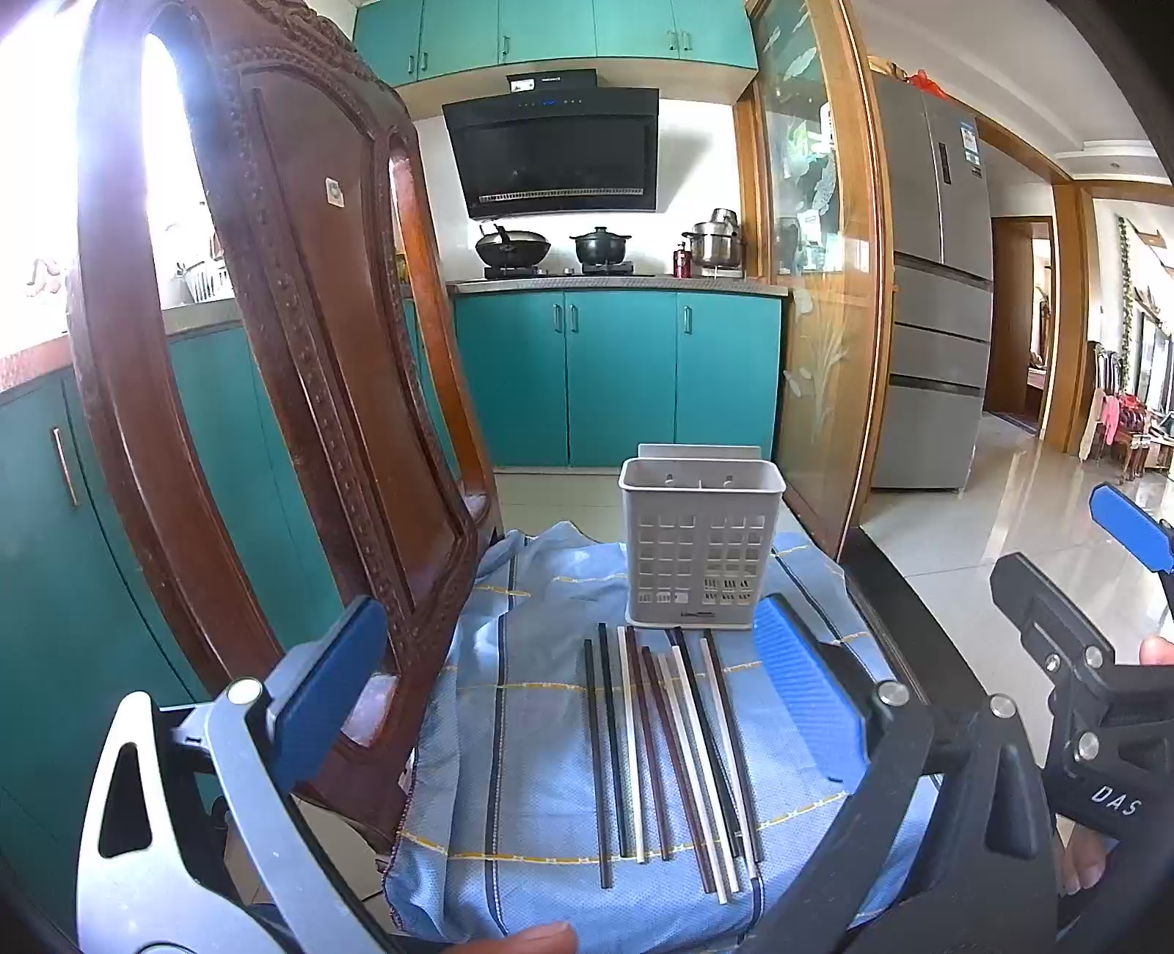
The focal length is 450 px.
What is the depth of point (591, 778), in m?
0.275
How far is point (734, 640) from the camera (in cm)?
40.1
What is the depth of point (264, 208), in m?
0.176
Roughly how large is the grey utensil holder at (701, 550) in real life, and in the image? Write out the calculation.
Actual size ~ 17.2 cm
Edge pixels: (693, 628), (704, 456)
Size in the image = sqrt((704 - 693)**2 + (628 - 456)**2) = 172 px
